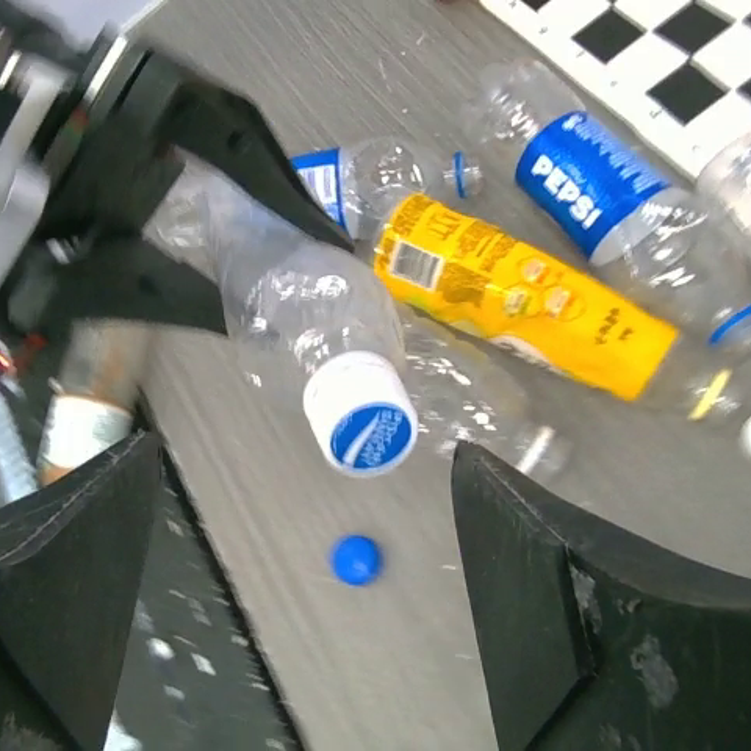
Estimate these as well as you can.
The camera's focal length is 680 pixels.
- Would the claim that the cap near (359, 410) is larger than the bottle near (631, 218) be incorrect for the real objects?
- Yes
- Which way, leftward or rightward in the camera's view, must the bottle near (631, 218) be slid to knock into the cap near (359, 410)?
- Leftward
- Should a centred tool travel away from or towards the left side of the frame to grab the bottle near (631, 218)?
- Away from
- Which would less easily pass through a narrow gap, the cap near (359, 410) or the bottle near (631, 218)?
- The bottle
